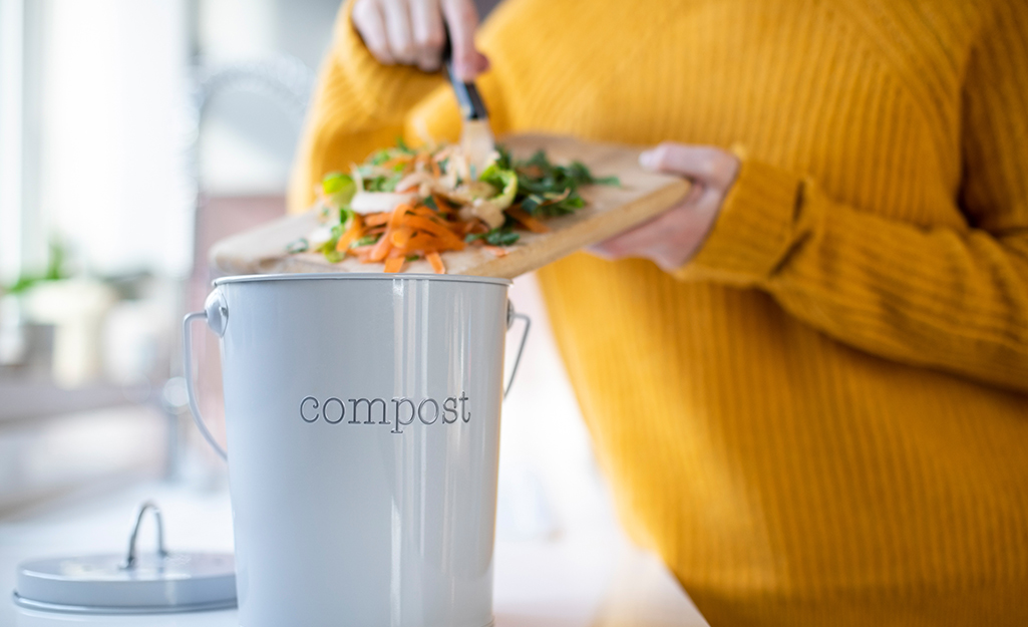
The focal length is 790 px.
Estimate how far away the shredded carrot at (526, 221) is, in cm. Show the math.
Endpoints: (508, 207), (544, 232)
Physical size ≈ 3.1 cm
Apparent size = √((544 − 508)² + (232 − 207)²) = 44 px
Distance = focal length × physical size ÷ apparent size = 790 × 3.1 ÷ 44 = 55.7 cm
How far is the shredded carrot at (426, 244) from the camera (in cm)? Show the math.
Endpoints: (403, 247), (449, 248)
Physical size ≈ 3.0 cm
Apparent size = √((449 − 403)² + (248 − 247)²) = 46 px
Distance = focal length × physical size ÷ apparent size = 790 × 3.0 ÷ 46 = 51.5 cm
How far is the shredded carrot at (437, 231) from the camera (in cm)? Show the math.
Endpoints: (402, 219), (464, 246)
Physical size ≈ 4.4 cm
Apparent size = √((464 − 402)² + (246 − 219)²) = 68 px
Distance = focal length × physical size ÷ apparent size = 790 × 4.4 ÷ 68 = 51.1 cm
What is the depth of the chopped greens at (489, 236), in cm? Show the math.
Endpoints: (464, 239), (519, 235)
Physical size ≈ 3.7 cm
Apparent size = √((519 − 464)² + (239 − 235)²) = 55 px
Distance = focal length × physical size ÷ apparent size = 790 × 3.7 ÷ 55 = 53.1 cm
